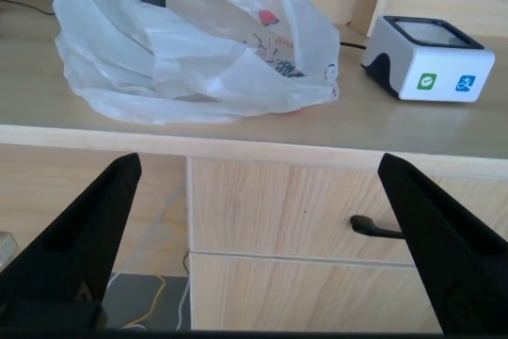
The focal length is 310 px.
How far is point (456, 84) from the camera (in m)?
0.33
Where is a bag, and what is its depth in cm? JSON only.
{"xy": [194, 61], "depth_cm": 17.4}
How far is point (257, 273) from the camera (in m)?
0.37
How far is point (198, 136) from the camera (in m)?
0.25
